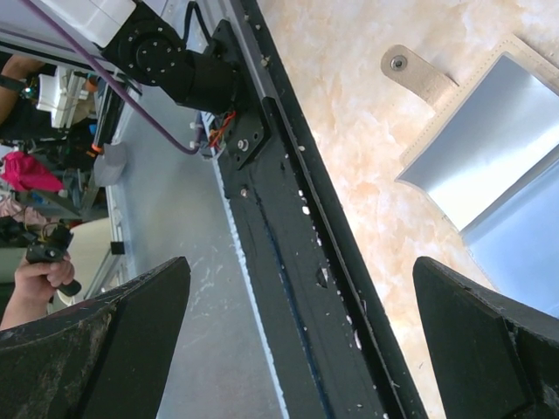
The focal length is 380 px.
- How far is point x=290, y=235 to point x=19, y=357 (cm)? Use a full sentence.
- The vector from point x=290, y=235 to point x=19, y=357 has a length of 31 centimetres.
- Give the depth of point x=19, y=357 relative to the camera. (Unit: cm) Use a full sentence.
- Point x=19, y=357 is at a depth of 6 centimetres.
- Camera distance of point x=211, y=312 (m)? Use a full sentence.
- Point x=211, y=312 is at a depth of 0.49 metres.
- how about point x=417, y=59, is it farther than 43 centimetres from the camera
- no
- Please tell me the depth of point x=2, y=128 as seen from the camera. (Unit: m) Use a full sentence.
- From where the picture was taken, point x=2, y=128 is about 1.34 metres away.
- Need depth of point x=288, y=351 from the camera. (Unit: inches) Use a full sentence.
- From the viewpoint of this photo, point x=288, y=351 is 14 inches away.
